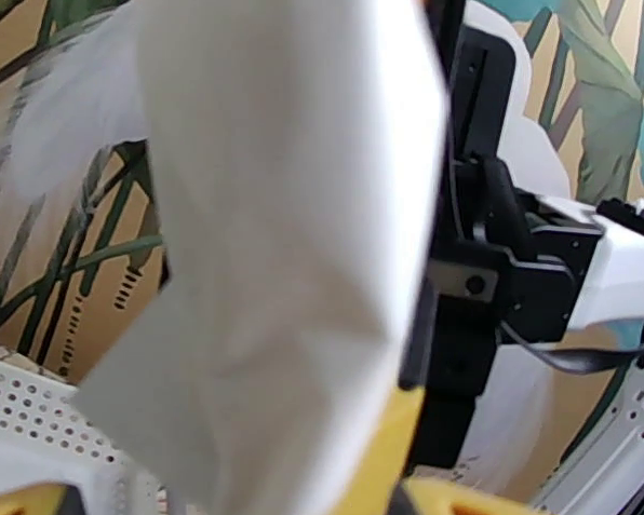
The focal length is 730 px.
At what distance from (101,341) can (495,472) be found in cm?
49.5

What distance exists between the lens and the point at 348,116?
70 mm

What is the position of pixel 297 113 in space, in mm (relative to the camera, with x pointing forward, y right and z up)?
(71, -2, 14)

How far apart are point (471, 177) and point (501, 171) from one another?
0.053 ft

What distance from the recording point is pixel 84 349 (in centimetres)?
82.7

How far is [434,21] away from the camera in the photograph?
0.169 m

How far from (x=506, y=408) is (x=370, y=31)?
0.789 m

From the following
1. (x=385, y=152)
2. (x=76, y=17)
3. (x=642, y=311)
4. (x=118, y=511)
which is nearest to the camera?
(x=385, y=152)

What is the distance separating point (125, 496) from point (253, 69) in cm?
61.9

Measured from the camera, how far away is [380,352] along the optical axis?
80mm

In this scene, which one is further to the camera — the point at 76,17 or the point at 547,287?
the point at 76,17

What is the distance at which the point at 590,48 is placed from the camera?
2.307 feet

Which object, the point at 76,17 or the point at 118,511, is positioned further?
the point at 76,17

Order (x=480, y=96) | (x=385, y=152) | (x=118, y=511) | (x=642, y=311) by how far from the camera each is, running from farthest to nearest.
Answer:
(x=118, y=511) → (x=642, y=311) → (x=480, y=96) → (x=385, y=152)

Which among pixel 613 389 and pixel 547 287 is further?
pixel 613 389

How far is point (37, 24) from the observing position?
74.6cm

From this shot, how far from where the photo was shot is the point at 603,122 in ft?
2.361

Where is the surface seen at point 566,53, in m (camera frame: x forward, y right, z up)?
(0.708, 0.263, 0.206)

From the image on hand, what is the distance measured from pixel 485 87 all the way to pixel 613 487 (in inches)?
12.53

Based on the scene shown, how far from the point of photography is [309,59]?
69 millimetres

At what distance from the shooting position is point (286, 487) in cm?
8.5

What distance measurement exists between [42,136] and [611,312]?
659 millimetres

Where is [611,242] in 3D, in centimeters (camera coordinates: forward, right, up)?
(32.1, 13.7, 0.3)
